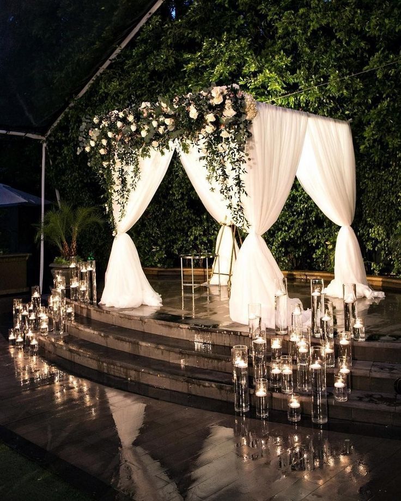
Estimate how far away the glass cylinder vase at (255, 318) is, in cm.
453.9
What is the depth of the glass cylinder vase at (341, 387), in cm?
408.6
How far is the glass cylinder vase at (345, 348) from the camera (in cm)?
444.5
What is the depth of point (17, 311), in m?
6.902
